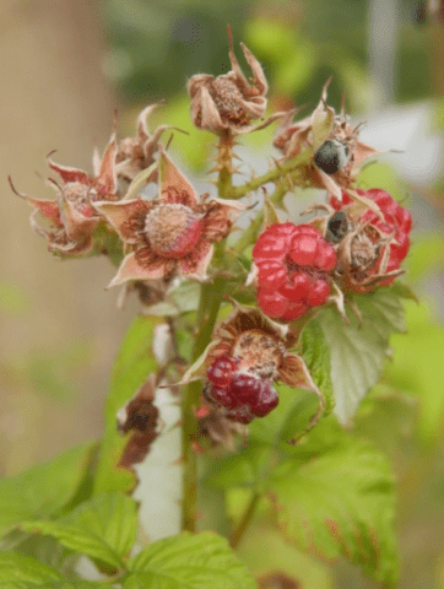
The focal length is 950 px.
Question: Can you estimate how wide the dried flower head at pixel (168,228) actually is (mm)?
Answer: 26 millimeters

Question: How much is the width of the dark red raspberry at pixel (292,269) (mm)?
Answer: 16 millimeters

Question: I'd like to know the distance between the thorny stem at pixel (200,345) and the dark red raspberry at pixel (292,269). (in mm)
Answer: 25 millimeters

